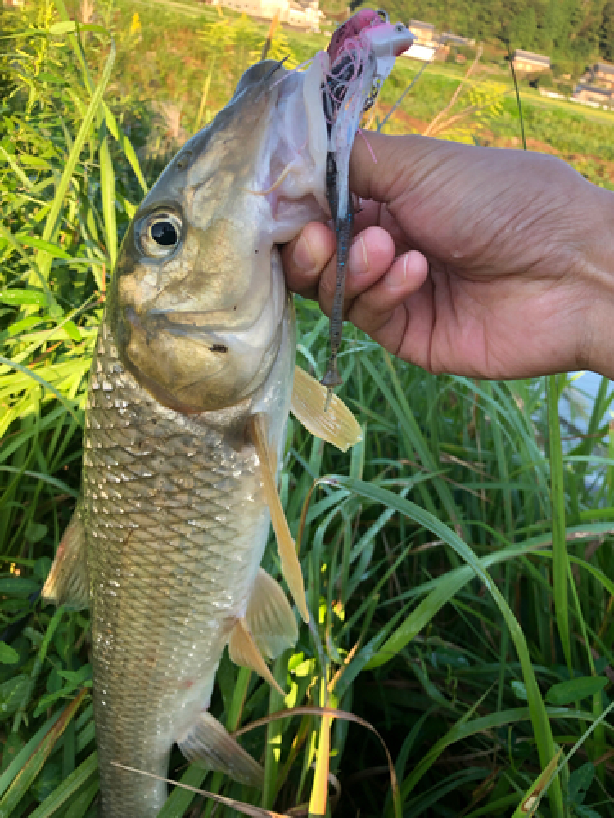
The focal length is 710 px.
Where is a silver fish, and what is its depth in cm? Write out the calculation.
Position in the image: (200, 439)
Endpoints: (135, 812), (259, 66)
Size in the image = √((259 - 135)² + (812 - 66)²) = 756 px
Physical size ≈ 30.0 cm
Distance from the camera = focal length · physical size / size in the image = 710 · 30.0 / 756 = 28.2 cm
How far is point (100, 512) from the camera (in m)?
0.297
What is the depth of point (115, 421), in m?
0.283
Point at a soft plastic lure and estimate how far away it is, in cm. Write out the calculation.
Position in the image: (344, 116)
Endpoints: (325, 385), (367, 8)
Size in the image = √((367 - 325)² + (385 - 8)²) = 379 px
Physical size ≈ 12.2 cm
Distance from the camera = focal length · physical size / size in the image = 710 · 12.2 / 379 = 22.9 cm
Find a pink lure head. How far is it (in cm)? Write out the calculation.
Position in the image: (370, 36)
Endpoints: (331, 38), (411, 35)
Size in the image = √((411 - 331)² + (38 - 35)²) = 80 px
Physical size ≈ 2.6 cm
Distance from the camera = focal length · physical size / size in the image = 710 · 2.6 / 80 = 23.1 cm
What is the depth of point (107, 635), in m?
0.314
